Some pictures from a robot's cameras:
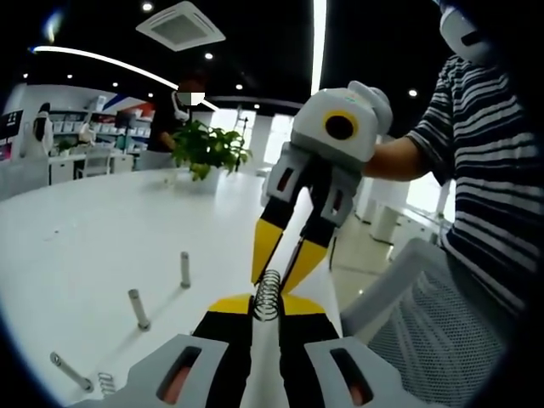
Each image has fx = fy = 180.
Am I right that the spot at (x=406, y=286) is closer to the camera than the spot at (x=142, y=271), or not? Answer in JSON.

{"answer": true}

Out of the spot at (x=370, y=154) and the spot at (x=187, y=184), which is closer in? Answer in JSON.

{"answer": "spot at (x=370, y=154)"}

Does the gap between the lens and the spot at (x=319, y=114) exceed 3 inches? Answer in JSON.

{"answer": true}

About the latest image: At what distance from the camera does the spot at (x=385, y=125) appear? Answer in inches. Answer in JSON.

{"answer_in": 4.7}

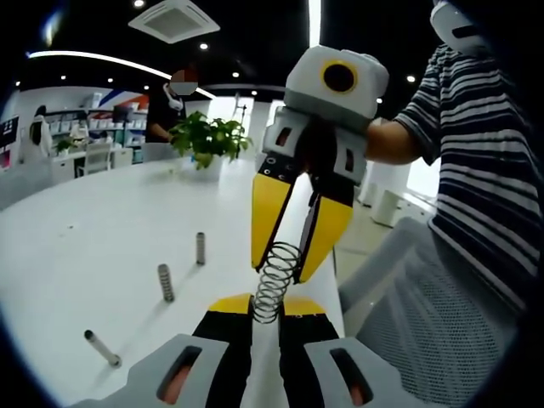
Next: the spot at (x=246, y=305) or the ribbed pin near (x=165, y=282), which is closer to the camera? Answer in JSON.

{"answer": "spot at (x=246, y=305)"}

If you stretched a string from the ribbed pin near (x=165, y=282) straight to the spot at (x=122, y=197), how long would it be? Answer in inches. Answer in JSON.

{"answer_in": 18.4}

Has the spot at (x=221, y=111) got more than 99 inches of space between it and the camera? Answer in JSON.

{"answer": true}

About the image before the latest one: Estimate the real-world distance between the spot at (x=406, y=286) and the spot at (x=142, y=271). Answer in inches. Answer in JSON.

{"answer_in": 15.3}

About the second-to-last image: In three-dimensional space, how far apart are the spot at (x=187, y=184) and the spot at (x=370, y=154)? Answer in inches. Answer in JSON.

{"answer_in": 35.5}

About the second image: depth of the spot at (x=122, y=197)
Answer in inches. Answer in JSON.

{"answer_in": 17.6}

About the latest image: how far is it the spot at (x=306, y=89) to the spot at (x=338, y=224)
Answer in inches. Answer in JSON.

{"answer_in": 4.1}

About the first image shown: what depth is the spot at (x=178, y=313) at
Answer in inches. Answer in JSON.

{"answer_in": 7.1}

